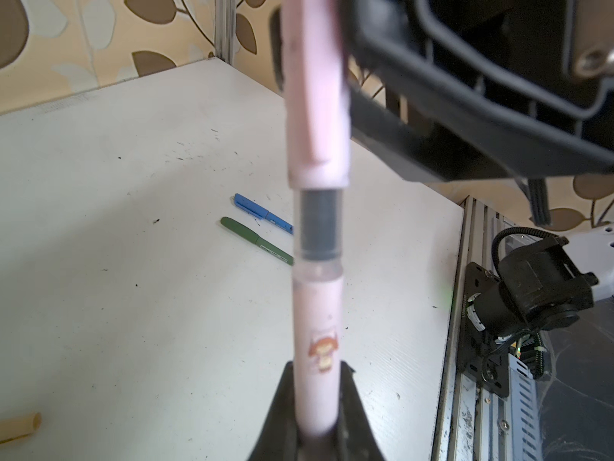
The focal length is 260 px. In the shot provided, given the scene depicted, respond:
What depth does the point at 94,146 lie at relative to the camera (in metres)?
0.40

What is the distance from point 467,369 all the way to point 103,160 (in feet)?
1.90

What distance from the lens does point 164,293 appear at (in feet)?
0.99

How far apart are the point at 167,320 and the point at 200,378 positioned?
0.227 ft

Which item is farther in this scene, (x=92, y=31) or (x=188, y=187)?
(x=92, y=31)

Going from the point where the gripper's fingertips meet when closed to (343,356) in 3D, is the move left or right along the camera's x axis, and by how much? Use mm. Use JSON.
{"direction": "right", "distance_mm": 42}

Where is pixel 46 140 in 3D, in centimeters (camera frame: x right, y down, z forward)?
(-37.3, -12.1, 38.3)

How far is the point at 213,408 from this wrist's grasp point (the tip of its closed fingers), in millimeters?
212

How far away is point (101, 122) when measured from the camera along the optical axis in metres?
0.43

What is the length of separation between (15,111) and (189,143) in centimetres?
23.9

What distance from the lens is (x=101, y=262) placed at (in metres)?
0.30

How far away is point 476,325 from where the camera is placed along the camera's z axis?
36.7cm

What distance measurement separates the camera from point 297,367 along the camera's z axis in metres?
0.06

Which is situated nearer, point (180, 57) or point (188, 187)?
point (188, 187)

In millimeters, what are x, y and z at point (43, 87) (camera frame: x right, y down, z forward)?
(-432, -219, 440)

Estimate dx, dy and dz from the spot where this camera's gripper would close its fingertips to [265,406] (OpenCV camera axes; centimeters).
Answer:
(-4.4, 11.6, 16.8)

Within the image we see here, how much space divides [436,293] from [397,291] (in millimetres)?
71

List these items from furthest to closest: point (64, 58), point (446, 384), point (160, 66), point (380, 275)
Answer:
point (160, 66)
point (64, 58)
point (380, 275)
point (446, 384)

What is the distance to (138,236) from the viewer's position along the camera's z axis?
33.3cm

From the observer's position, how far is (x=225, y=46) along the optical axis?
687mm

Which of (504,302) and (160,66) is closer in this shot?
(504,302)

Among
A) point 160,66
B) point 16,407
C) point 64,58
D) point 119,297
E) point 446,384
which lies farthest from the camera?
point 160,66

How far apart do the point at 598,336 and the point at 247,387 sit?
23.84 inches

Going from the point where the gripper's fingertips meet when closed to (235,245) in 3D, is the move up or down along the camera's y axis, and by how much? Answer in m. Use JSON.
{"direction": "up", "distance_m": 0.032}

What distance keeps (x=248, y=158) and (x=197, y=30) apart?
0.39 meters

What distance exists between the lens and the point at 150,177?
392 mm

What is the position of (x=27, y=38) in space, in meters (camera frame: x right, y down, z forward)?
(-0.413, -0.265, 0.397)
